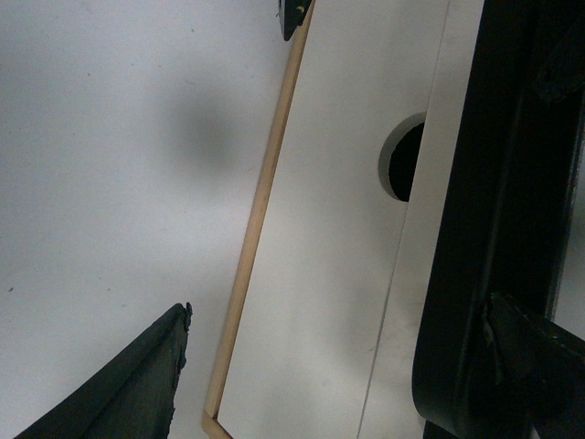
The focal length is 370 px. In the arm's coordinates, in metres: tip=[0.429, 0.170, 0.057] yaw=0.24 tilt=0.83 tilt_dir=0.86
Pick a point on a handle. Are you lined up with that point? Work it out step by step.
Handle: at (474, 229)
Where the gripper would land if it went straight down: (135, 243)
Error right in the picture ≈ 0.025 m
Error up in the picture ≈ 0.023 m
Picture right, in the arm's axes = (cos(yaw), sin(yaw)) = (cos(0.24), sin(0.24)) = (0.971, 0.238)
Picture up, in the arm's axes = (-sin(yaw), cos(yaw)) = (-0.238, 0.971)
Move = error right * picture right + error up * picture up = 0.025 * (0.971, 0.238) + 0.023 * (-0.238, 0.971) = (0.019, 0.028) m
Goal = tip + move = (0.429, 0.170) + (0.019, 0.028) = (0.448, 0.198) m
Length of the move = sqrt(0.019^2 + 0.028^2) = 0.034 m
Lined up (within 0.02 m)? 0.034 >= 0.02, so no
